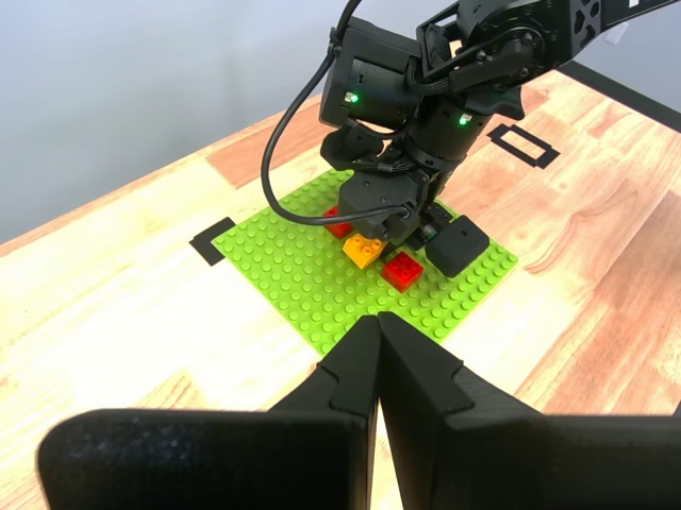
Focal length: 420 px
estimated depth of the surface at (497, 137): 63.9 cm
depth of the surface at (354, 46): 30.8 cm
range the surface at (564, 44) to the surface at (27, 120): 102.2 cm
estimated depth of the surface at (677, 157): 64.3 cm
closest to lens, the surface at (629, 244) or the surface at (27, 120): the surface at (629, 244)
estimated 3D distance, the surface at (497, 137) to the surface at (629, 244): 23.8 cm
